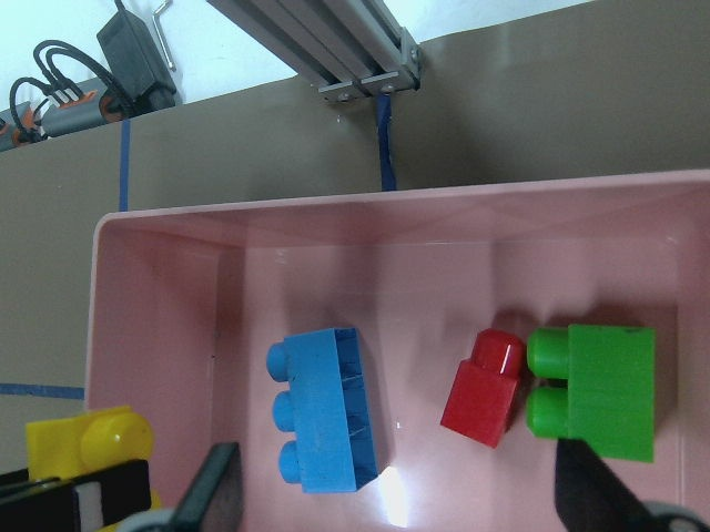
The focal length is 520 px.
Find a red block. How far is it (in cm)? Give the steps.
Pixel: (477, 412)
Edge pixels: (469, 437), (505, 333)
Span in pixels = √((505 - 469)² + (437 - 333)²) = 110 px
Physical span ≈ 5.9 cm
Depth = focal length · physical span / span in pixels = 520 · 5.9 / 110 = 27.9 cm
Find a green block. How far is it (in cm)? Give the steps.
Pixel: (605, 362)
Edge pixels: (533, 393), (653, 393)
Span in pixels = 653 - 533 = 120 px
Physical span ≈ 5.6 cm
Depth = focal length · physical span / span in pixels = 520 · 5.6 / 120 = 24.3 cm
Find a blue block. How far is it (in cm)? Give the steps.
Pixel: (328, 459)
Edge pixels: (309, 333), (331, 492)
Span in pixels = √((331 - 309)² + (492 - 333)²) = 161 px
Physical span ≈ 9.3 cm
Depth = focal length · physical span / span in pixels = 520 · 9.3 / 161 = 30.0 cm
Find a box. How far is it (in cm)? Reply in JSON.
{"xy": [198, 287], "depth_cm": 37.0}
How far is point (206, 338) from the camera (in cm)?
37.9
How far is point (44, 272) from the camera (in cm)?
48.3
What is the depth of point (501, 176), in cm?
31.1
